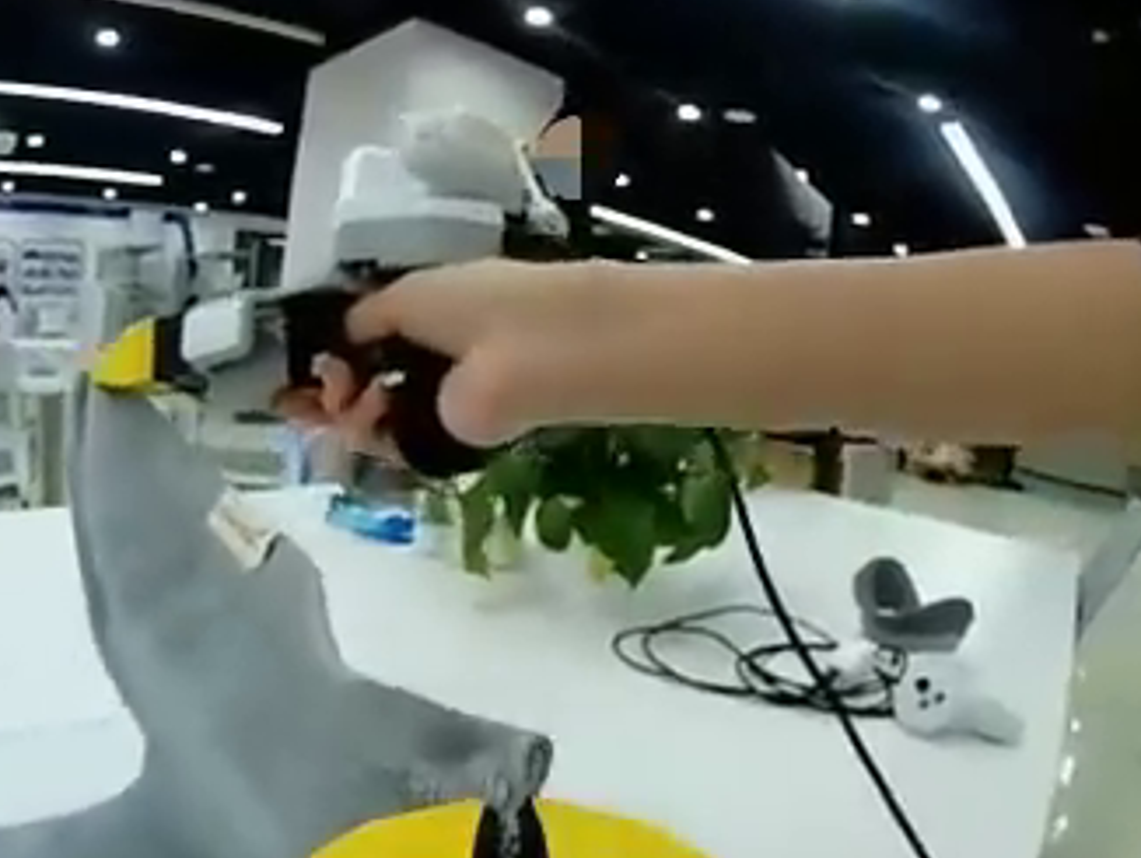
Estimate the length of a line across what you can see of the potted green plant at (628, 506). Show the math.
Actual size ≈ 30.2 cm
Opposite edges: (456, 506), (729, 506)
Size in the image = 729 − 456 = 273 px
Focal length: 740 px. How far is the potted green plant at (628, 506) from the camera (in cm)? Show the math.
Distance from the camera = focal length × actual size ÷ size in the image = 740 × 30.2 ÷ 273 = 81.9 cm
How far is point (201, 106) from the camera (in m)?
4.416
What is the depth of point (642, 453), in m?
0.773
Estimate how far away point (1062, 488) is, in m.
5.285
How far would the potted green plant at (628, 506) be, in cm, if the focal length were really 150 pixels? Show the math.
Distance from the camera = focal length × actual size ÷ size in the image = 150 × 30.2 ÷ 273 = 16.6 cm
